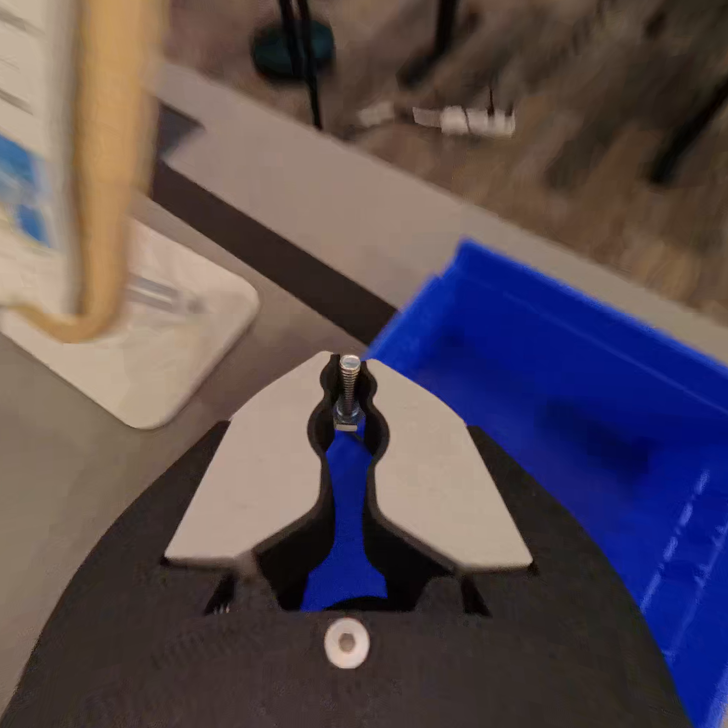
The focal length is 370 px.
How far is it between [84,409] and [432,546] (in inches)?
14.30

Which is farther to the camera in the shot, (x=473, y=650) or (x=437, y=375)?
(x=437, y=375)

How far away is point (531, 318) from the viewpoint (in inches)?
10.31

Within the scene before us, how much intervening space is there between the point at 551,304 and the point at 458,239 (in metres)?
0.162

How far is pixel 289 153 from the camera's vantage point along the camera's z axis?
437 mm

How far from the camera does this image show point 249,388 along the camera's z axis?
12.62 inches

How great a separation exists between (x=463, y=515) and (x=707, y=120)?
1836 mm

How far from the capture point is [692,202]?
4.407 ft

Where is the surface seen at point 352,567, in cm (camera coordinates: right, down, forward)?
(-0.8, 14.9, 26.1)

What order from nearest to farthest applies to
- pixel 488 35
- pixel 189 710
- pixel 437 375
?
pixel 189 710 → pixel 437 375 → pixel 488 35

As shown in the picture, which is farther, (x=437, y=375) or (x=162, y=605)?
(x=437, y=375)

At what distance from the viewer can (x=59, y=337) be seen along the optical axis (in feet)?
0.548

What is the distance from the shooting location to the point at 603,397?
27.4cm

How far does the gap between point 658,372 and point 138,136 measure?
28.7cm

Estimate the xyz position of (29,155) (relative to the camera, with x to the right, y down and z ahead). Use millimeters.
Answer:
(-122, -76, 134)

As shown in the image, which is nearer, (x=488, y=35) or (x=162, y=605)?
(x=162, y=605)

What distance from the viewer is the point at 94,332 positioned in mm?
154

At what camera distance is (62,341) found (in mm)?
166

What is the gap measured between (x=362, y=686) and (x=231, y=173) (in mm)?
485

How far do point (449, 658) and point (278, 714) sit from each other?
22 millimetres

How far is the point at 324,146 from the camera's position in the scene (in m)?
0.439

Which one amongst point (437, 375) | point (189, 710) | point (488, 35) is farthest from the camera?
point (488, 35)

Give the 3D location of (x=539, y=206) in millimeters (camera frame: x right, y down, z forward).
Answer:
(609, -543, 1357)
